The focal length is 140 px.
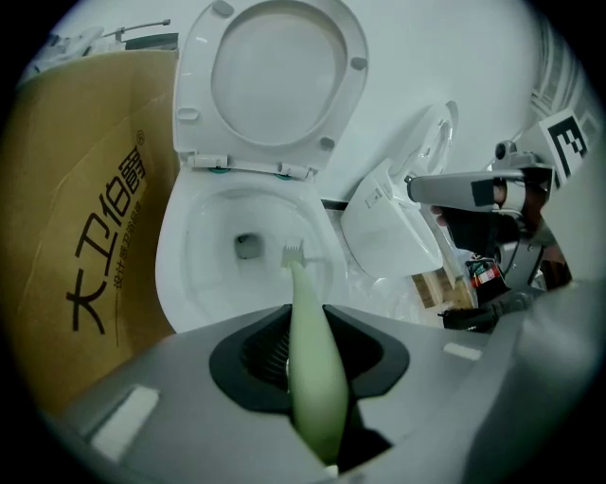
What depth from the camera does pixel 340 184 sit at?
32.62 inches

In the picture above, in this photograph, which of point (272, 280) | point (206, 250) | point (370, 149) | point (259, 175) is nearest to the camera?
point (206, 250)

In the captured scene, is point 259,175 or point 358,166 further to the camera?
point 358,166

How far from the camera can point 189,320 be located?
5.70 inches

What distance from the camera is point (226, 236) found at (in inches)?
14.77

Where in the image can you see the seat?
(276, 79)

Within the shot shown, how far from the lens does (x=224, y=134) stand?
0.723 feet

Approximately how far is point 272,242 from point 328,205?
2.129 ft

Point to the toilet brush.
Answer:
(314, 377)

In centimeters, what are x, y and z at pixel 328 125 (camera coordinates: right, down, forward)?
(5.1, -25.6, 26.6)

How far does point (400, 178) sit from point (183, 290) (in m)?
0.823

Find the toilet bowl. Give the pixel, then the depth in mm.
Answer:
(199, 274), 240 mm

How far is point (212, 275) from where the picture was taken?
277 mm

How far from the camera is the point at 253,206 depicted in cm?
38.3

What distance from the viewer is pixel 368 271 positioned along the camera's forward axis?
816 mm

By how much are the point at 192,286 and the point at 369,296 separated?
0.828 metres

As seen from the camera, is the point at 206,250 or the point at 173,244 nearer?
the point at 173,244

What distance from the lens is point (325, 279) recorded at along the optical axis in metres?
0.289

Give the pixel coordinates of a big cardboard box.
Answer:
(80, 245)

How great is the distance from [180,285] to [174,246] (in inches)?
2.60

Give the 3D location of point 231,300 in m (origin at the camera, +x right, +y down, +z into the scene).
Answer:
(-0.163, 0.134, 0.283)
